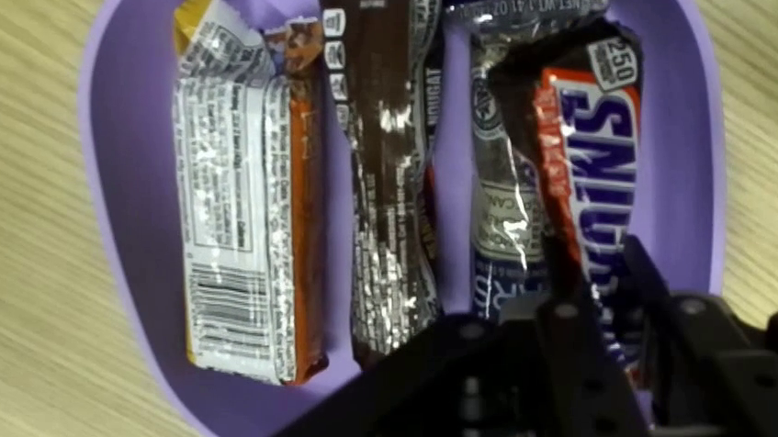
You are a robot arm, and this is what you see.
**how long is the white-and-orange bar @ (229,225)
Roughly is fine.**
Somewhere around 11 centimetres.

**Test: the white-and-orange bar @ (229,225) width greater than 10 centimetres?**
No.

**How far apart are the white-and-orange bar @ (229,225) and the silver-and-blue bar @ (511,207) in real space, point to point? Roughly is fine.**
They're about 8 centimetres apart.

